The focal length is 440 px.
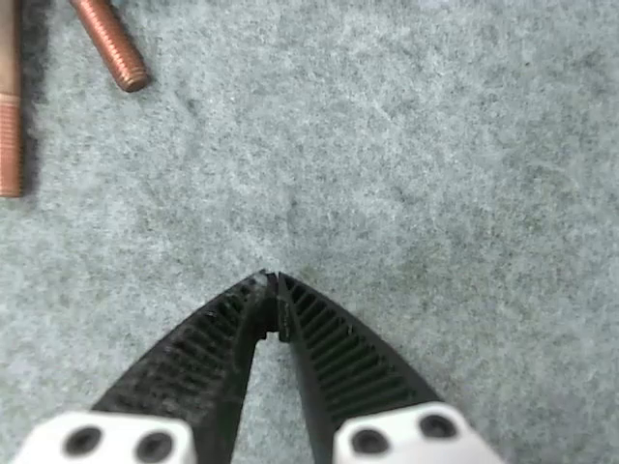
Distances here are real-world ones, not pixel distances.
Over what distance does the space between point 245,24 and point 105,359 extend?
0.111 metres

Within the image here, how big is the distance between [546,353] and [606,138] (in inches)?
2.83

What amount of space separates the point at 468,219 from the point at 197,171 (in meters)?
0.086

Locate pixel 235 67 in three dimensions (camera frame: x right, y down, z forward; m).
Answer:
(-0.021, -0.050, 0.137)

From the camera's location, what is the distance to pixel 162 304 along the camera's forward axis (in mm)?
133

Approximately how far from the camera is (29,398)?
0.429ft

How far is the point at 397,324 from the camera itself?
0.446ft

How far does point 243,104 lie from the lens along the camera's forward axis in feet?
0.448

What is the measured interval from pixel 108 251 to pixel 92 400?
0.045 meters

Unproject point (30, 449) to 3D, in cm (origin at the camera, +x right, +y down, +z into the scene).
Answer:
(-4.4, 3.6, 7.0)

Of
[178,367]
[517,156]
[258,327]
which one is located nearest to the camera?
[178,367]

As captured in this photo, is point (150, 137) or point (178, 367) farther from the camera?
point (150, 137)

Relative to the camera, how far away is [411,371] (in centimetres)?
9.2

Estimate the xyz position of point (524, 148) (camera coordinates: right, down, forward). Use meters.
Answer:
(0.070, -0.025, 0.141)

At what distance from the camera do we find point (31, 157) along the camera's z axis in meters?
0.134

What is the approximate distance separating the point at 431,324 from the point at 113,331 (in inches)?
3.82

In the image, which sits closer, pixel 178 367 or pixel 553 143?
pixel 178 367

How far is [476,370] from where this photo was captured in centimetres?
13.7

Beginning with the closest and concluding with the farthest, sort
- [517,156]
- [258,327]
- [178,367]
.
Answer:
[178,367], [258,327], [517,156]

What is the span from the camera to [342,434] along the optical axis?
74mm

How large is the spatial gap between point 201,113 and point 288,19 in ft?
0.132

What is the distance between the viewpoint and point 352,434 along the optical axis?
74mm
